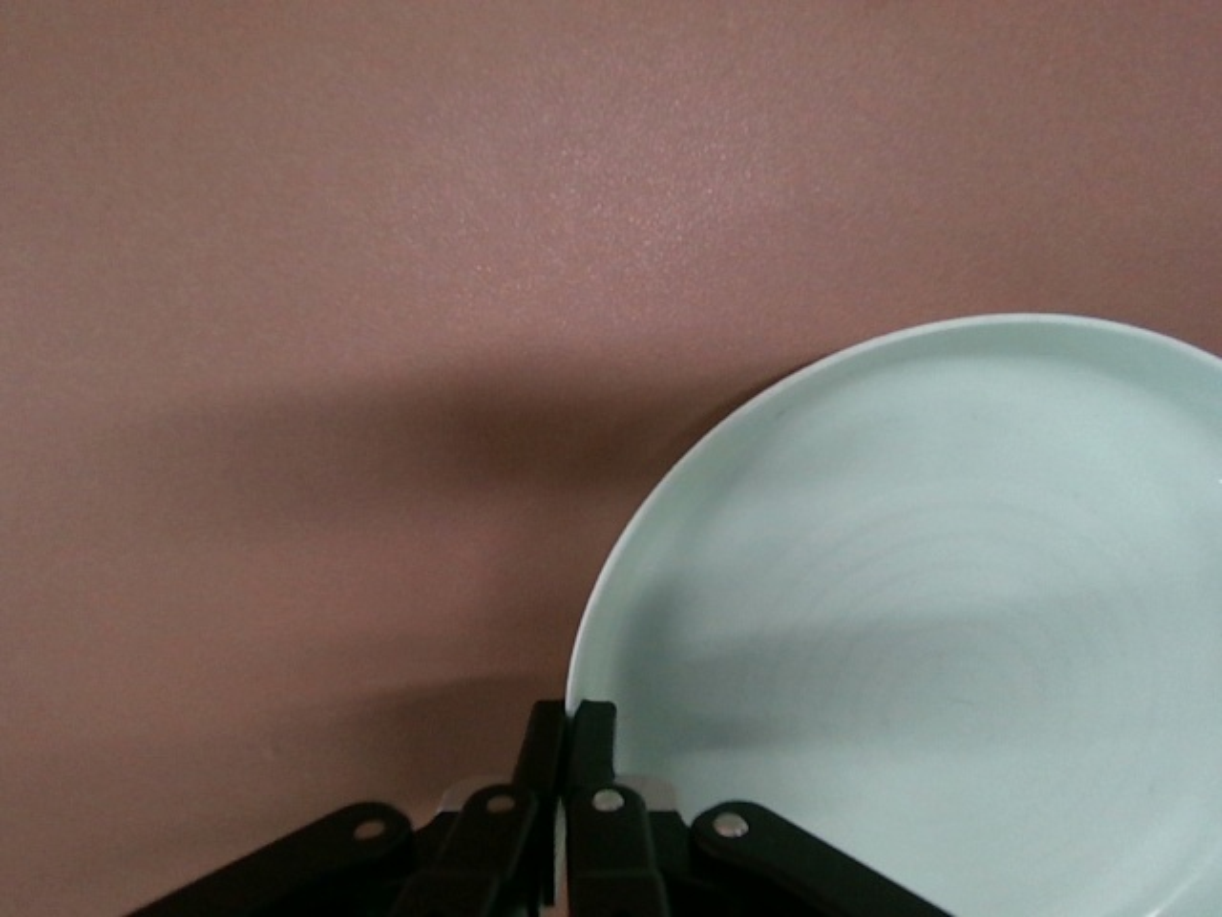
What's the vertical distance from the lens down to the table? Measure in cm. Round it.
~16 cm.

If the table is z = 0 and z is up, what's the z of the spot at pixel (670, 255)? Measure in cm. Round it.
~0 cm.

